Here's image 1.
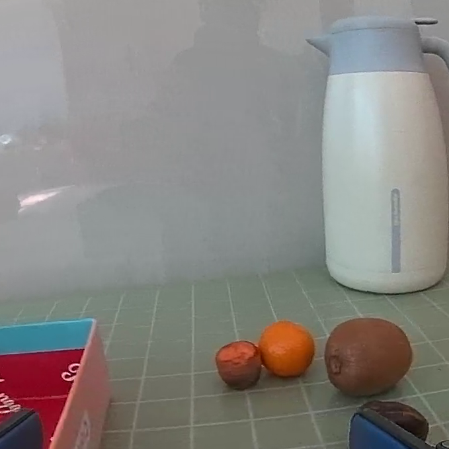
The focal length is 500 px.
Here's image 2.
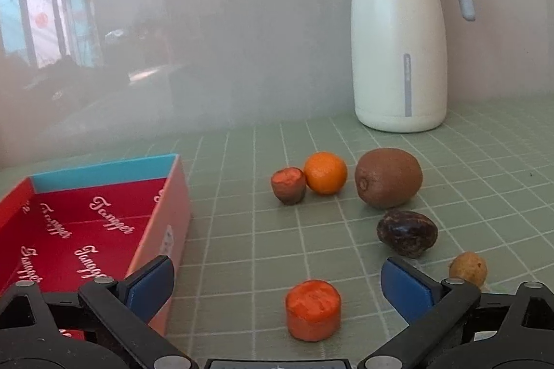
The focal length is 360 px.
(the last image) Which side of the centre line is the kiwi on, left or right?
Right

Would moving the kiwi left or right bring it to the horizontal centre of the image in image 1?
Left

